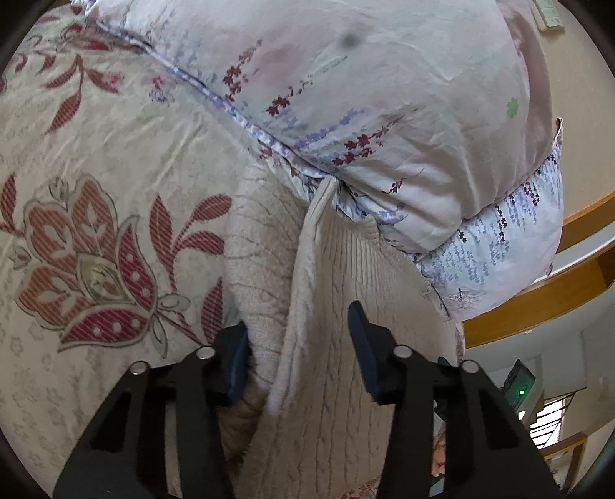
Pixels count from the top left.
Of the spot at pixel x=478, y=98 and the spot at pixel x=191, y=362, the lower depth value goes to the spot at pixel x=191, y=362.
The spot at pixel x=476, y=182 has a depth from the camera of twenty centimetres.
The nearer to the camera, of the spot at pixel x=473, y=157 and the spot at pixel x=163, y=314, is the spot at pixel x=163, y=314.
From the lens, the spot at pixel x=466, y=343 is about one hundred forty-six centimetres away.
